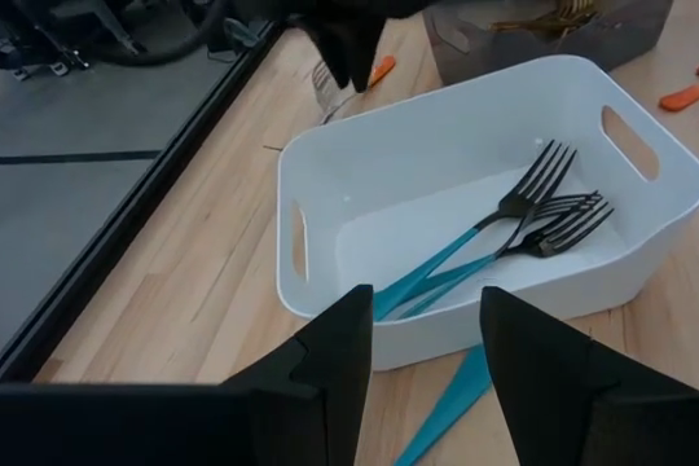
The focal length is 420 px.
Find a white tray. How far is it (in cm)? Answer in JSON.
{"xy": [395, 175], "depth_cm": 29.8}
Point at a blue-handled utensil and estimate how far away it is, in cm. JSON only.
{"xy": [532, 192], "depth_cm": 28.5}
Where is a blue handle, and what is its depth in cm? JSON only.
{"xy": [469, 386], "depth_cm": 22.0}
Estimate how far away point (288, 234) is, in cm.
22.1
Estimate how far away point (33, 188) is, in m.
2.163
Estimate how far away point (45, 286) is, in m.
1.648
